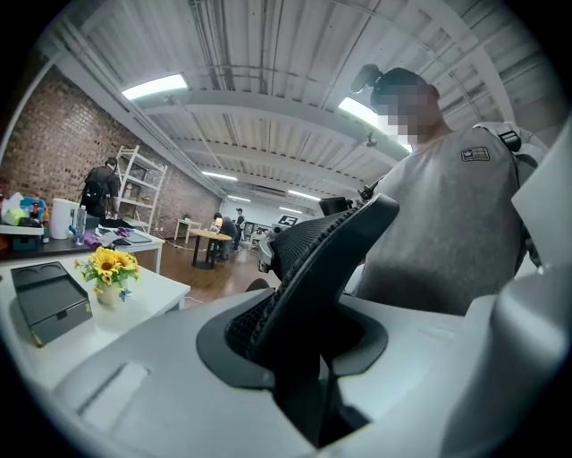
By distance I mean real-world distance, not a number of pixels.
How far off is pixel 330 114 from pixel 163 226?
202.24 inches

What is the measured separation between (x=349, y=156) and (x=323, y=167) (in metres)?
0.84

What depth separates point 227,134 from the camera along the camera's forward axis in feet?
8.50

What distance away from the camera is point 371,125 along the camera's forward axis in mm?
1627

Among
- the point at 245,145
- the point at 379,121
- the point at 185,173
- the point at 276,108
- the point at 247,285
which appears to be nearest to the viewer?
the point at 379,121

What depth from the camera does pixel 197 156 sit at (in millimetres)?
3536

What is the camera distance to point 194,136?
268.3 centimetres

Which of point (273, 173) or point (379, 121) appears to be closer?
point (379, 121)

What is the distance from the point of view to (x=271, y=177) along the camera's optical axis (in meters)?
4.71

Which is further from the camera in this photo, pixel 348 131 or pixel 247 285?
pixel 247 285

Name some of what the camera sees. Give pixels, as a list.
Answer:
- backrest (332,250)

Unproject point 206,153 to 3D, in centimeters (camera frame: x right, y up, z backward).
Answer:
(-215.9, 190.1, -299.8)

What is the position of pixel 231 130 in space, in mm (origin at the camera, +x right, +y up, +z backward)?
(-1220, 2047, -2422)

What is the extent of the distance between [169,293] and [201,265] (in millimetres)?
2726

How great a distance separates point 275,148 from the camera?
294.5cm

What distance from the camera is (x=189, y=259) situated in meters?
2.73

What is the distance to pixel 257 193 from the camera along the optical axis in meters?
4.80

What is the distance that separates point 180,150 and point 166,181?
107.7cm
